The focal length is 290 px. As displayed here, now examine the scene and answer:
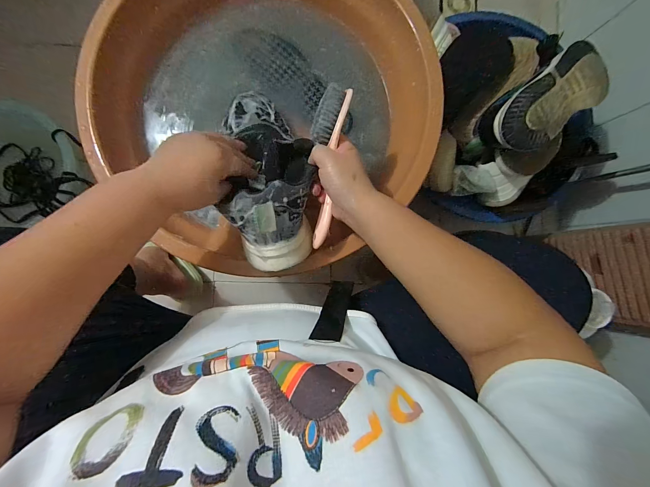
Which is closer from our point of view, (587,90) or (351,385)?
(351,385)

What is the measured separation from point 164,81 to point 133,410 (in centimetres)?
47.4

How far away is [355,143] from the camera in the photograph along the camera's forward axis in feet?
1.58

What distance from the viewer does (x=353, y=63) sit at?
18.65 inches

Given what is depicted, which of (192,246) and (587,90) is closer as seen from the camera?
(192,246)

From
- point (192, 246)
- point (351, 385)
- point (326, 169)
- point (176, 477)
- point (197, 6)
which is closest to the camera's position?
point (176, 477)

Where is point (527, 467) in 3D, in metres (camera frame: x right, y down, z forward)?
(0.115, 0.127, 0.162)

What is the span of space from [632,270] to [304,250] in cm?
46.0

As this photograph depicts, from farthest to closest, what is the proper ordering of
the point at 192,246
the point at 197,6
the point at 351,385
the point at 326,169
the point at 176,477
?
the point at 197,6, the point at 192,246, the point at 326,169, the point at 351,385, the point at 176,477

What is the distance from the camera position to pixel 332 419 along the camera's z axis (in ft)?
0.58

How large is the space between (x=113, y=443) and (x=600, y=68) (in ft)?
2.62

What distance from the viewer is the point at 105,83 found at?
40.4cm

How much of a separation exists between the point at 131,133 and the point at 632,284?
76.3 cm

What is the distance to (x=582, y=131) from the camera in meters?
0.69

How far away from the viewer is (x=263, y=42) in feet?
1.56

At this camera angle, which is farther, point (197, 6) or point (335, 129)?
point (197, 6)

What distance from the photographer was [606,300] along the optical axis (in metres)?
0.45

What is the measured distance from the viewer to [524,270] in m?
0.58

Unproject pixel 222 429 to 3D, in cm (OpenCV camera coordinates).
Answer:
(-5.9, 10.8, 16.5)

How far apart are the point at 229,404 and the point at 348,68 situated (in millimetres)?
501

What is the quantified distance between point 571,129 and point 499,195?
1.098 ft

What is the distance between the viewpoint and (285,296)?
2.587 ft

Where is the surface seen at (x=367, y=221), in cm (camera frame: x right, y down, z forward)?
(4.5, -2.4, 30.4)
